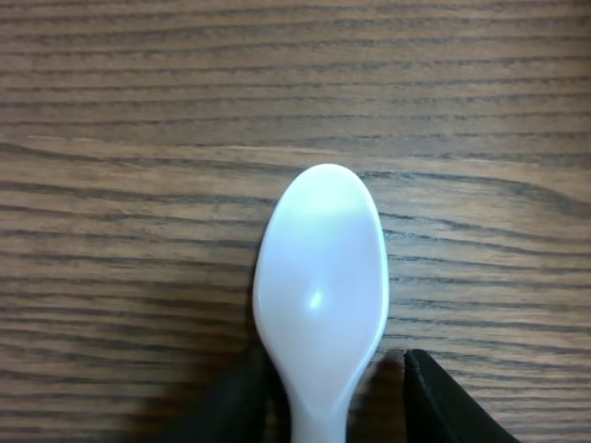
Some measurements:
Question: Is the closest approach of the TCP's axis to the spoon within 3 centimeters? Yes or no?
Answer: yes

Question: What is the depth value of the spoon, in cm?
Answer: roughly 10.1 centimeters

